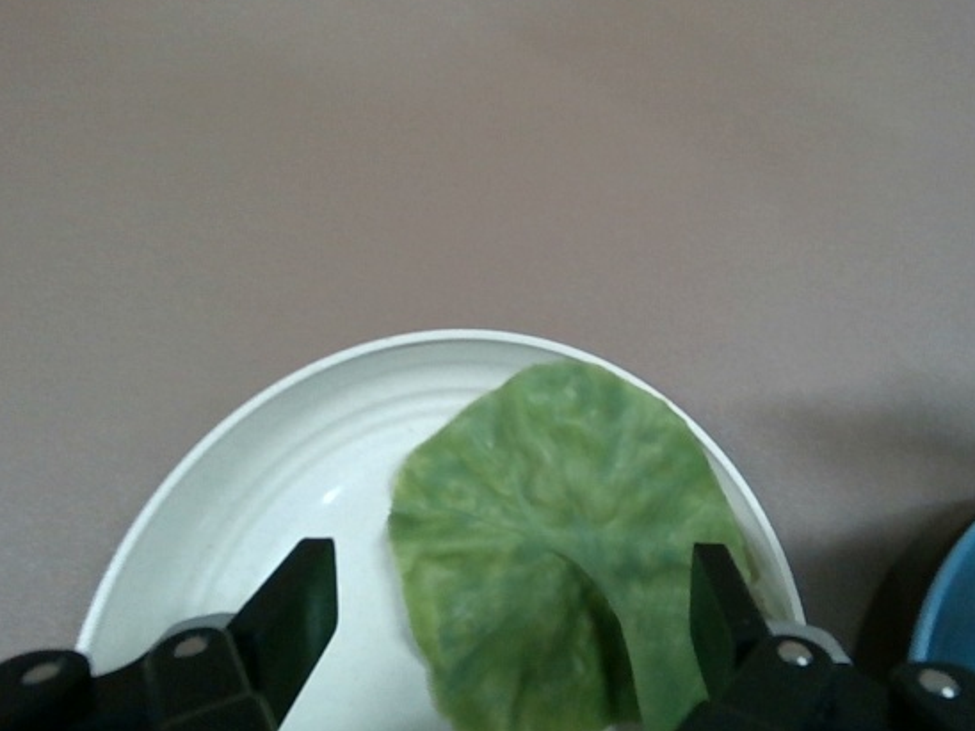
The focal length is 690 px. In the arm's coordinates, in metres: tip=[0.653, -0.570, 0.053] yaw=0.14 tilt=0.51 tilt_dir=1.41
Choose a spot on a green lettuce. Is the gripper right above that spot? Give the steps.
Green lettuce: at (548, 514)
Going straight down, the gripper lands at: (498, 588)
Offset right in the picture: about 0.015 m
Offset up in the picture: about 0.021 m
Picture right, in the arm's axes = (cos(yaw), sin(yaw)) = (cos(0.14), sin(0.14)) = (0.990, 0.140)
Picture up, in the arm's axes = (-sin(yaw), cos(yaw)) = (-0.140, 0.990)
Move = offset right * picture right + offset up * picture up = 0.015 * (0.990, 0.140) + 0.021 * (-0.140, 0.990) = (0.012, 0.023) m
Target = tip + move = (0.653, -0.570) + (0.012, 0.023) = (0.665, -0.547) m
Distance to move = sqrt(0.012^2 + 0.023^2) = 0.026 m
Lined up (within 0.02 m)? 0.026 >= 0.02, so no
